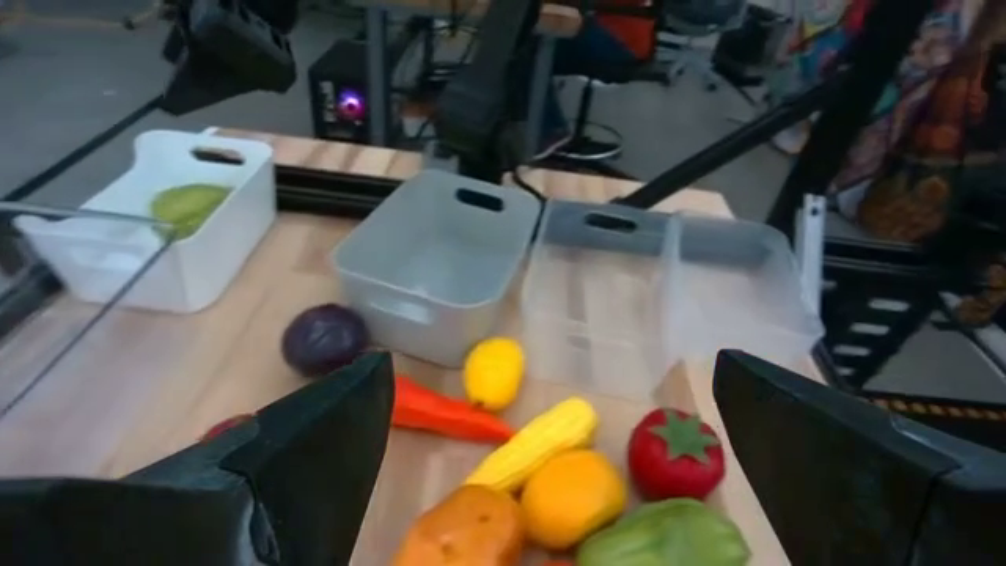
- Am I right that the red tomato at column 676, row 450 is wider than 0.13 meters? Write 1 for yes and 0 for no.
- 0
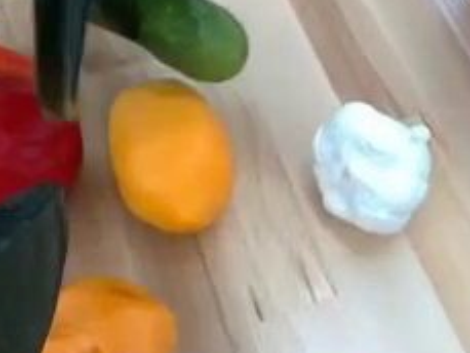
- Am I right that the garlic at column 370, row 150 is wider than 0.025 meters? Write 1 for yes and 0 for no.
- 1
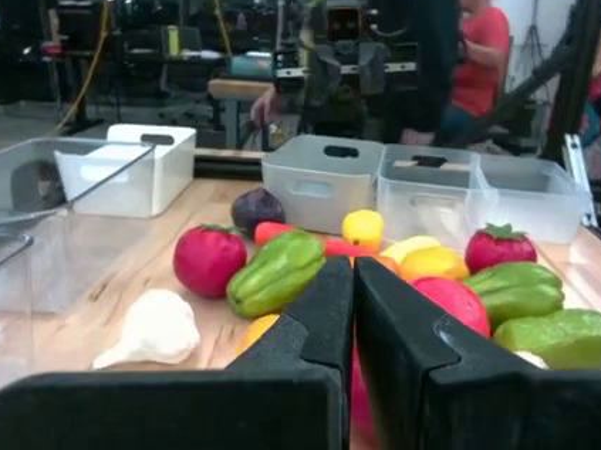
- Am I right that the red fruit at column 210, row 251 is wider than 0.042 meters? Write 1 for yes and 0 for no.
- 1
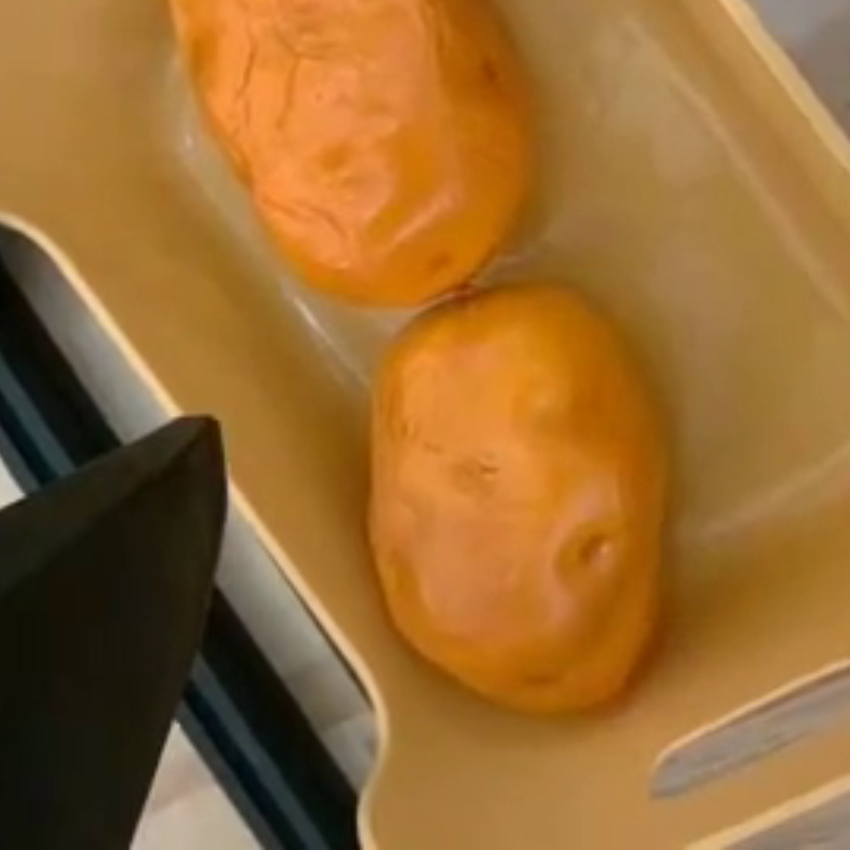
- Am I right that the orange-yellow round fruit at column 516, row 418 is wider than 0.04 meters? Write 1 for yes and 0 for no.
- 1
